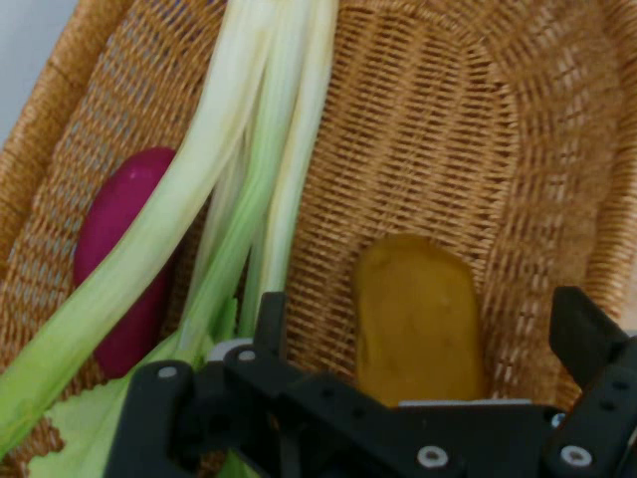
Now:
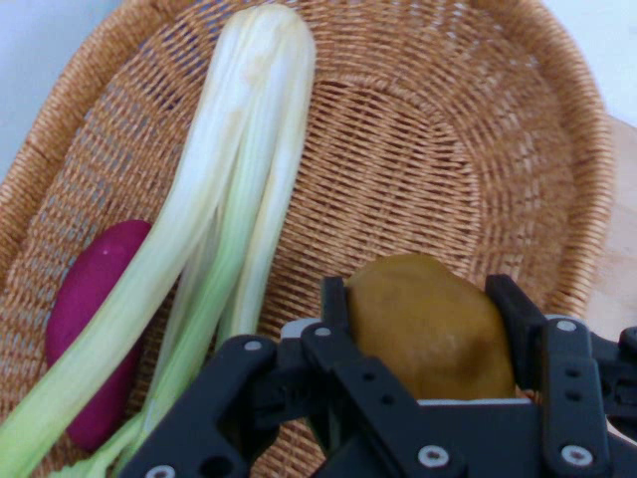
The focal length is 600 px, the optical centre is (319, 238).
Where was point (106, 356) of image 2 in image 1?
[137, 272]
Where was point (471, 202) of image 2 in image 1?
[508, 125]
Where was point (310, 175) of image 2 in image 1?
[338, 103]
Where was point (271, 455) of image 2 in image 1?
hidden
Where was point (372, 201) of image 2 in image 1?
[403, 127]
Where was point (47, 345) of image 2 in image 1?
[75, 274]
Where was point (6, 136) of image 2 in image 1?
[27, 75]
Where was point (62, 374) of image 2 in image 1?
[93, 289]
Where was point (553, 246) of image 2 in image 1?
[599, 155]
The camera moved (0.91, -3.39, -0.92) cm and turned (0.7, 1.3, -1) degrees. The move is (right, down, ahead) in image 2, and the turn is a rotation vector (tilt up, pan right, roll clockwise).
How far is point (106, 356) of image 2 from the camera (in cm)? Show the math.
In image 1: (137, 272)
Lens distortion: small
Corrected for the turn = (137, 272) rotated by (-0.7, -1.3, 1) degrees = (121, 276)
Parallax in y = 276 - 356 = -80 px
Pixels from centre = 276 - 238 = 38 px
Depth = (focal length * move down - pixels from centre * move ahead) / parallax = (600 * (-3.39) - 38 * (-0.92)) / (-80) = (-2034 - (-34.96)) / (-80) = -1999.04 / (-80) = 25.0 cm
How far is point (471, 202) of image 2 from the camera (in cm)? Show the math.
In image 1: (508, 125)
Lens distortion: small
Corrected for the turn = (508, 125) rotated by (-0.7, -1.3, 1) degrees = (495, 136)
Parallax in y = 136 - 202 = -66 px
Pixels from centre = 136 - 238 = -102 px
Depth = (focal length * move down - pixels from centre * move ahead) / parallax = (600 * (-3.39) - (-102) * (-0.92)) / (-66) = (-2034 - 93.84) / (-66) = -2127.84 / (-66) = 32.2 cm
